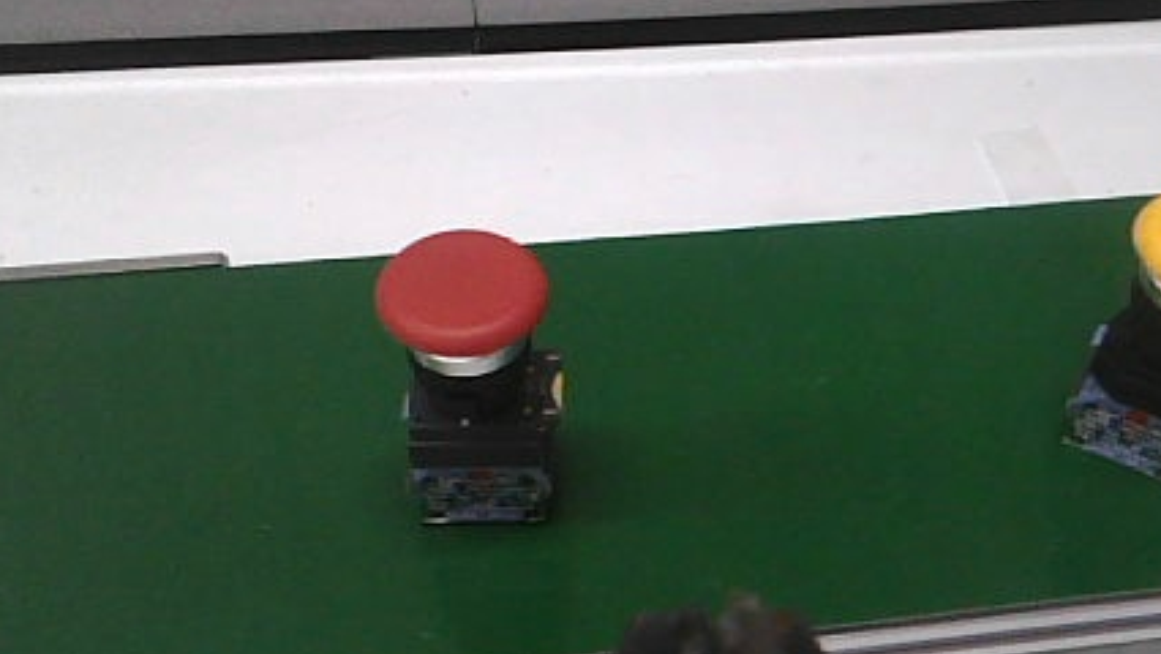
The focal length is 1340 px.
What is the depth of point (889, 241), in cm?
42.8
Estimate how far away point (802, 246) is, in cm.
42.4
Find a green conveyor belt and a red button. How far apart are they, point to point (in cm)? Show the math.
Green conveyor belt: pixel (156, 516), depth ≈ 34.6 cm
Red button: pixel (467, 292), depth ≈ 30.3 cm
Gap across the image ≈ 10.2 cm
Depth gap = 34.6 - 30.3 = 4.3 cm
Total distance = sqrt(gap across the image^2 + depth gap^2) = sqrt(10.2^2 + 4.3^2) = 11.1 cm
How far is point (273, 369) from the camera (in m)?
0.380
